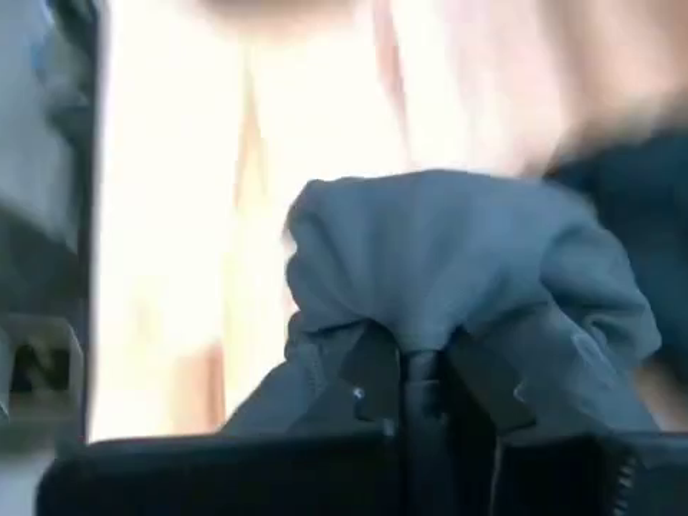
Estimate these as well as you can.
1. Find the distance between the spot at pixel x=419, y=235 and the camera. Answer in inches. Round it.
about 4 inches
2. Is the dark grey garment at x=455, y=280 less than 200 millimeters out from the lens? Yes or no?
yes
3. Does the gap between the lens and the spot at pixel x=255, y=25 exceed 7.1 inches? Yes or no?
yes
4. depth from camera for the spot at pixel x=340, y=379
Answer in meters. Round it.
about 0.07 meters
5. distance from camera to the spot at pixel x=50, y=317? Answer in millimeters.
about 294 millimeters
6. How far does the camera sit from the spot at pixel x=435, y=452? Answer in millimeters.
about 80 millimeters
